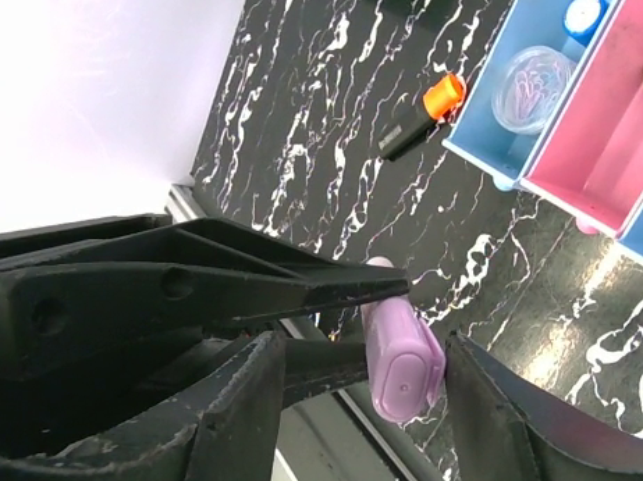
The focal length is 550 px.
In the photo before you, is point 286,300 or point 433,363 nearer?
point 433,363

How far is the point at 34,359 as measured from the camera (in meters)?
0.119

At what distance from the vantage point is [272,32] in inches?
28.97

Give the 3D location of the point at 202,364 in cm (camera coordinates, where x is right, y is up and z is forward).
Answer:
(-4.1, -4.3, 18.9)

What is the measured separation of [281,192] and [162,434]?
618mm

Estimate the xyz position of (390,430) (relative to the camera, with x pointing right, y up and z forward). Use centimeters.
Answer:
(6.8, -18.7, 52.2)

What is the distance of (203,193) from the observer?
2.802 ft

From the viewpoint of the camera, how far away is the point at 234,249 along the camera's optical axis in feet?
0.658

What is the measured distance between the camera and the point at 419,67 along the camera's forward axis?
1.730 ft

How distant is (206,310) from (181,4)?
753 mm

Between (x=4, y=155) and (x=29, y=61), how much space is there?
0.135m

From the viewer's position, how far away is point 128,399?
166 millimetres

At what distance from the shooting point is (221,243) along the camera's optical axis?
0.201 metres

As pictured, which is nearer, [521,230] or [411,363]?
[411,363]

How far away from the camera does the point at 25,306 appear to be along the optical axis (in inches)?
4.59

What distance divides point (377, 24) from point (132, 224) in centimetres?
46.4

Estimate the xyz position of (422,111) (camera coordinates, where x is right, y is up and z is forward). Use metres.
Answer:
(0.092, 0.117, 0.498)

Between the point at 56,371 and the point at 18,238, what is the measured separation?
36mm

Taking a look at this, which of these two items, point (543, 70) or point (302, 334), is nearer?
point (543, 70)

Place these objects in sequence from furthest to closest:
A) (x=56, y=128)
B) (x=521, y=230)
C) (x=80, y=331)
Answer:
(x=56, y=128), (x=521, y=230), (x=80, y=331)

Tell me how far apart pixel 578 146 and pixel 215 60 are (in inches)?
24.58

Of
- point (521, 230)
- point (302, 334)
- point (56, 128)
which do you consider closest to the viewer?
point (521, 230)

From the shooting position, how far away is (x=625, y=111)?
36.7 centimetres
